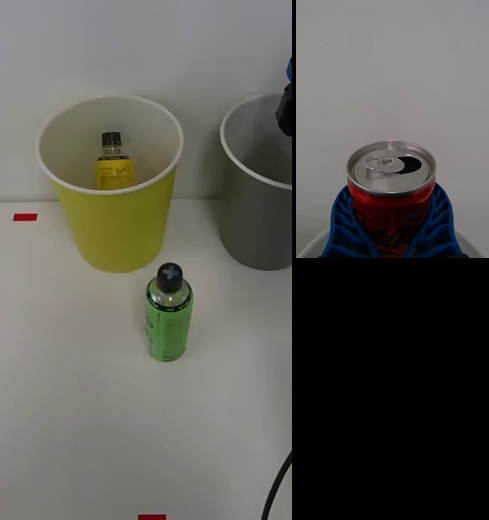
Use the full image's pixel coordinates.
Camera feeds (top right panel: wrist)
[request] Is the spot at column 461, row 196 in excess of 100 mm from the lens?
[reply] yep
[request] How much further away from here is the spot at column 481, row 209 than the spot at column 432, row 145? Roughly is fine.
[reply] 38 mm
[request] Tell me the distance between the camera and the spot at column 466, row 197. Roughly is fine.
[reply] 229 mm
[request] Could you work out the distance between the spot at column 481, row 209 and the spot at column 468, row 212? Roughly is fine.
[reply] 22 mm
